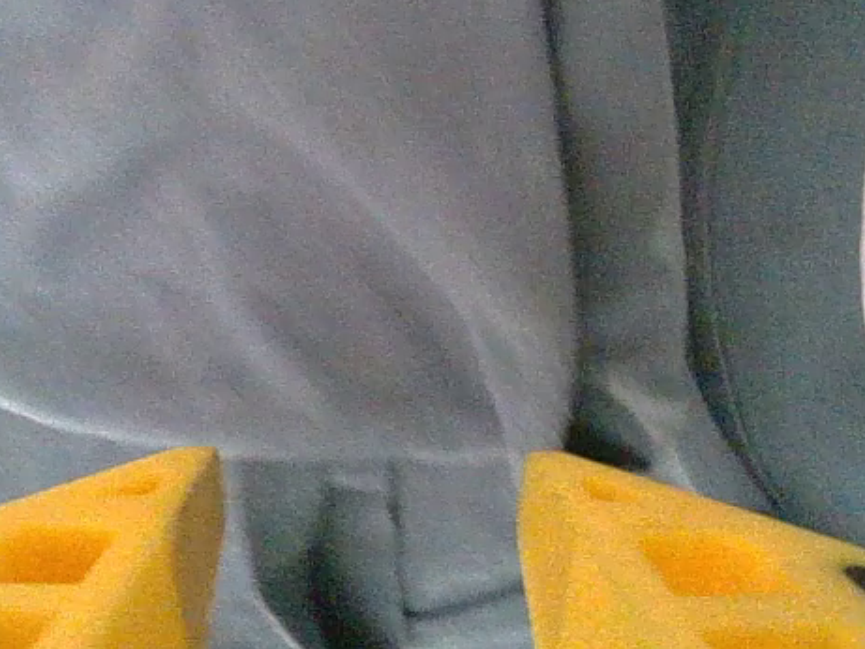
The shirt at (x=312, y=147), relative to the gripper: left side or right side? left
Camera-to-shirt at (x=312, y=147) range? ~16.0cm
